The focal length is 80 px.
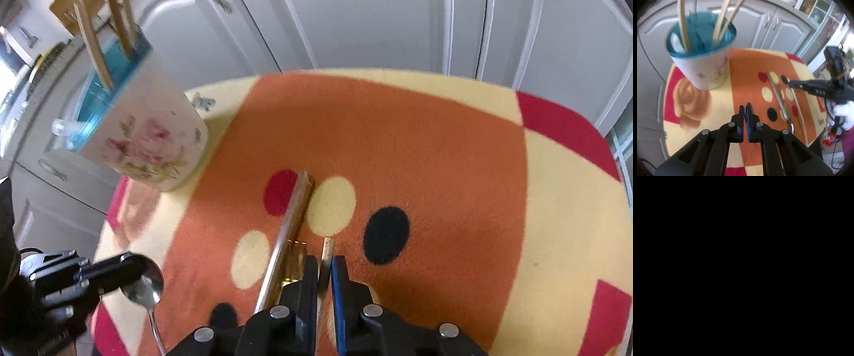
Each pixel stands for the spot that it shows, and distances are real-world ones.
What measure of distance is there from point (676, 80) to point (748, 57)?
9.00 inches

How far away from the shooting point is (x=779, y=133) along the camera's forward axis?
70 millimetres

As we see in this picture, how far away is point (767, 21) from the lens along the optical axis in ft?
1.220

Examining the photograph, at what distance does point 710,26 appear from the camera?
0.129 metres

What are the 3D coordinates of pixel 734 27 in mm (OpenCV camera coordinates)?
(-17, -108, 118)

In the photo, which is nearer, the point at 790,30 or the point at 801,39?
the point at 790,30

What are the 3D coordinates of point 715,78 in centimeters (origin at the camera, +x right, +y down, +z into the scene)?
(-5.3, -1.8, 14.6)

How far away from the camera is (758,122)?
0.272 ft

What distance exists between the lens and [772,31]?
0.454 metres

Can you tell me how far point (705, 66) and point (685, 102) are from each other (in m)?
0.113

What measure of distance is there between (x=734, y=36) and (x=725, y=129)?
12.3cm

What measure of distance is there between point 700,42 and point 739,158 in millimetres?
252

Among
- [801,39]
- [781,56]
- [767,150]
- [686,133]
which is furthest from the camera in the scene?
[801,39]

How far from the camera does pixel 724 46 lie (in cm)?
9.4

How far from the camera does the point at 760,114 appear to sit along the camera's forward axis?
17.9cm

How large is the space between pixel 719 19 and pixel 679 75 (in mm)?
173

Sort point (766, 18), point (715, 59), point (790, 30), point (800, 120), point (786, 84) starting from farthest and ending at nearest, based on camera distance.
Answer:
point (790, 30), point (766, 18), point (786, 84), point (800, 120), point (715, 59)

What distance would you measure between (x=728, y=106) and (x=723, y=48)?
4.66 inches

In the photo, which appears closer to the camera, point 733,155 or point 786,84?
point 733,155

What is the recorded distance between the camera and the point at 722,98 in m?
0.178

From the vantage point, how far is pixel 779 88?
0.737ft

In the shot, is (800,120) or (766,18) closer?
(800,120)

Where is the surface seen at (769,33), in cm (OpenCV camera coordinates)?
(17.7, -38.5, 47.0)
